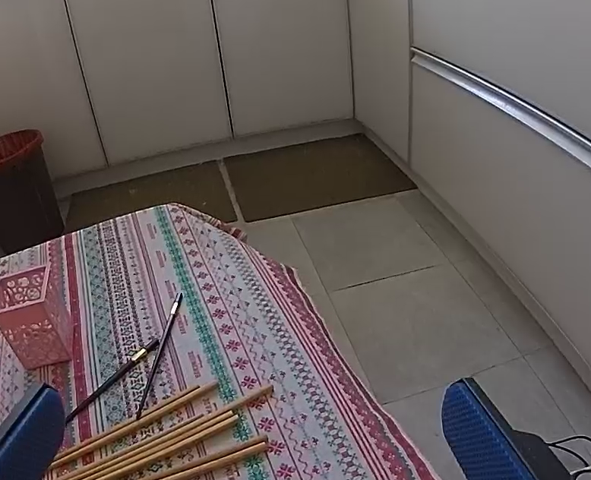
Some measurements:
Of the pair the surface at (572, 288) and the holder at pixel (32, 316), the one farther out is the surface at (572, 288).
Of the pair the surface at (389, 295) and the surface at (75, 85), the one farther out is the surface at (75, 85).
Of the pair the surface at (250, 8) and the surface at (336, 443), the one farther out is the surface at (250, 8).
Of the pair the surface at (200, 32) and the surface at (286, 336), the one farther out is the surface at (200, 32).
